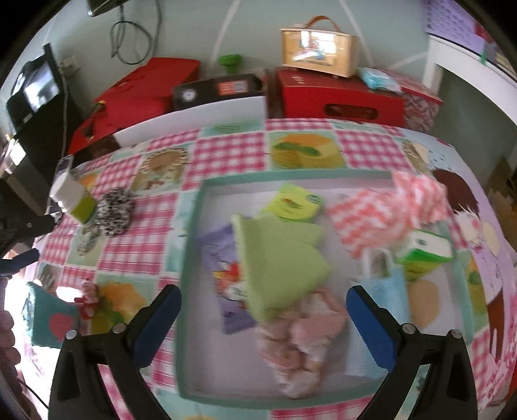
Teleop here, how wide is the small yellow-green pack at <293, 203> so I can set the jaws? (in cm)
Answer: approximately 4.6cm
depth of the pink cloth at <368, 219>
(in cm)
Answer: approximately 18.6cm
